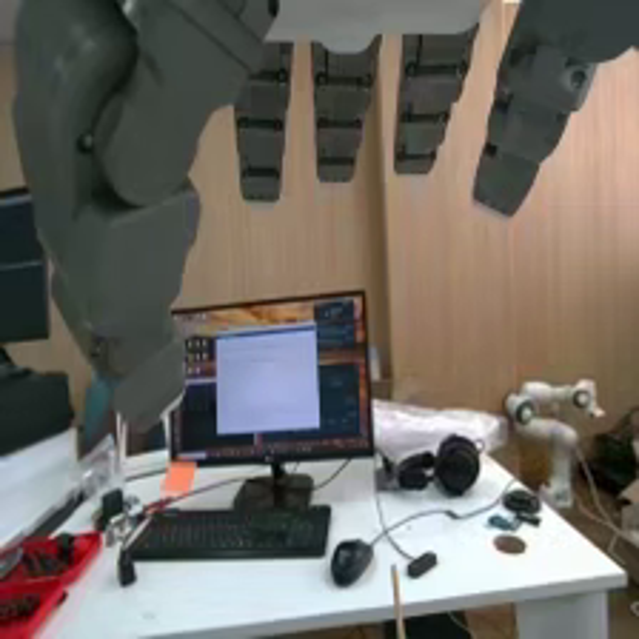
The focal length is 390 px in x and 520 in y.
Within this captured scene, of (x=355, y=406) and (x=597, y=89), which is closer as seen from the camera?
(x=355, y=406)

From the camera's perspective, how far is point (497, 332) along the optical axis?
2.492m

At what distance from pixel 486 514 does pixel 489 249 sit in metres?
1.885

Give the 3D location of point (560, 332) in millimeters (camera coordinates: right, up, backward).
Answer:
(1556, -71, -2550)

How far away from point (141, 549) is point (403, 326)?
187.7 centimetres

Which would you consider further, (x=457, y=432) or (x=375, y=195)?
(x=375, y=195)

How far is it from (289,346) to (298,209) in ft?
5.690

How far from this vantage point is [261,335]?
102.8 cm

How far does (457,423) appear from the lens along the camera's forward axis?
42.72 inches

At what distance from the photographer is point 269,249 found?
8.652ft

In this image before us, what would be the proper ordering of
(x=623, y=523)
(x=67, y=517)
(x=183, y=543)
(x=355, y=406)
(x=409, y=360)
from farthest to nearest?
(x=409, y=360)
(x=623, y=523)
(x=67, y=517)
(x=355, y=406)
(x=183, y=543)

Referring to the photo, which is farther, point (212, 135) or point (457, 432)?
point (212, 135)

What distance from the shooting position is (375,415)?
3.474ft

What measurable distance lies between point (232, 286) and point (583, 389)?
2259mm

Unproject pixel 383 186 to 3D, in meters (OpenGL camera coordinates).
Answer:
(0.380, 0.627, -2.477)

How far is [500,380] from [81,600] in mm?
2385

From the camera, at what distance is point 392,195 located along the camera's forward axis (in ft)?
8.027

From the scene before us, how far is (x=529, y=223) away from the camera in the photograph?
8.264ft

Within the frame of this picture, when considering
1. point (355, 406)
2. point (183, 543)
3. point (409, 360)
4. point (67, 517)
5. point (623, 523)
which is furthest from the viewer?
point (409, 360)

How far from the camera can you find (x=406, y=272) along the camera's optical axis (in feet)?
8.033

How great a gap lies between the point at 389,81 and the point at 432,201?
2.208ft

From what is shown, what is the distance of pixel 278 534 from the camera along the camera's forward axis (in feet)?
2.725

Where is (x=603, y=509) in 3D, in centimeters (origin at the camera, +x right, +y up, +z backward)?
(170.2, -87.7, -235.7)
